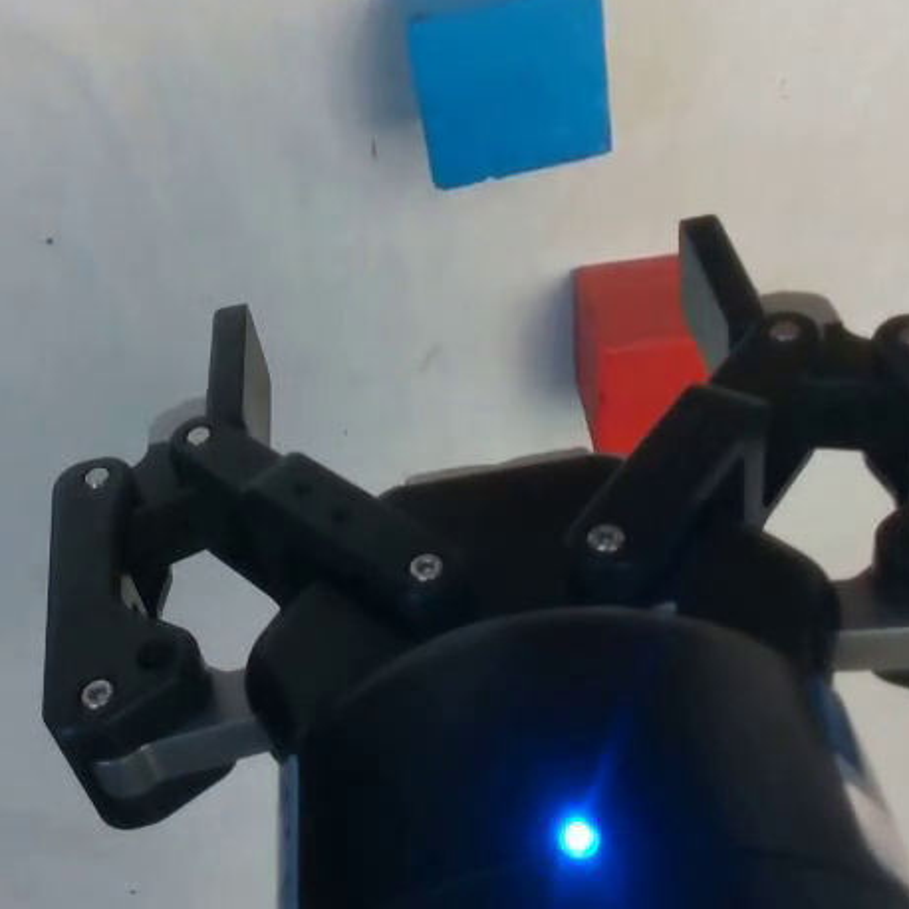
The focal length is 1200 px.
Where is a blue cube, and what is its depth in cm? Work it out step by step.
Location: (507, 50)
Edge pixels: (413, 75), (605, 62)
Apparent span = √((605 - 413)² + (75 - 62)²) = 192 px
True span ≈ 4.9 cm
Distance = focal length · true span / apparent span = 1200 · 4.9 / 192 = 30.6 cm
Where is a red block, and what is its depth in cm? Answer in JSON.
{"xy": [640, 358], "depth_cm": 37.6}
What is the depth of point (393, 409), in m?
0.451
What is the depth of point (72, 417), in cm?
45.5
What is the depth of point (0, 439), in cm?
46.2
